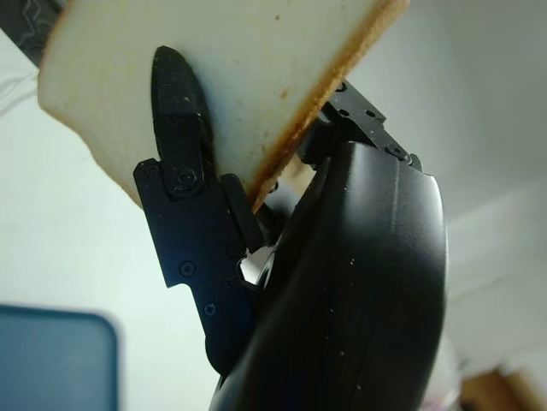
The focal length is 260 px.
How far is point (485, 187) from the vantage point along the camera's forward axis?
3558mm

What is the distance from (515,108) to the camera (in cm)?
255.8

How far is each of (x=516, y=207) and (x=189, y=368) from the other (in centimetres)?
459.0

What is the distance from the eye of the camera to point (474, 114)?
3.053m

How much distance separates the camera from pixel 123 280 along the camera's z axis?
360 millimetres

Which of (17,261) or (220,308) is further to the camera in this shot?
(17,261)

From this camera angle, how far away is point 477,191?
3.609 metres

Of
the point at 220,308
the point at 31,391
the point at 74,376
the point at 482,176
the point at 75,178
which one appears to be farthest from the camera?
the point at 482,176

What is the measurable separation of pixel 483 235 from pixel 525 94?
78.90 inches

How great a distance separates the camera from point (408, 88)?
3208 mm

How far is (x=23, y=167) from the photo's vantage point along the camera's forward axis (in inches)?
12.41

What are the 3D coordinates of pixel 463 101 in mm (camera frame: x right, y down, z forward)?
(2378, -1186, 3026)

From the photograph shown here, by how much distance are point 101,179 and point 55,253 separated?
5.97 inches

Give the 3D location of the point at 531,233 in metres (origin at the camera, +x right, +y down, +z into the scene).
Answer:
(3.464, 0.417, 3.237)

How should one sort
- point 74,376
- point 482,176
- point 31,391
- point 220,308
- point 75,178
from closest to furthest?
point 220,308, point 31,391, point 74,376, point 75,178, point 482,176

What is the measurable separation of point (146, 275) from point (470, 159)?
460.1 centimetres

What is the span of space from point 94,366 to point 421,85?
3.897 meters

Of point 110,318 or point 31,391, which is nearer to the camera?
point 31,391

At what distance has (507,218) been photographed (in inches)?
134.19

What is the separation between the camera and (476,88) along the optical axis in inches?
109.56

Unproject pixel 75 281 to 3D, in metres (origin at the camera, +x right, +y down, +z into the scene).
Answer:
(-0.224, 0.095, 0.303)

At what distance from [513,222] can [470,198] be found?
0.570 meters

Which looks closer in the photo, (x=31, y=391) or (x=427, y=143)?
(x=31, y=391)
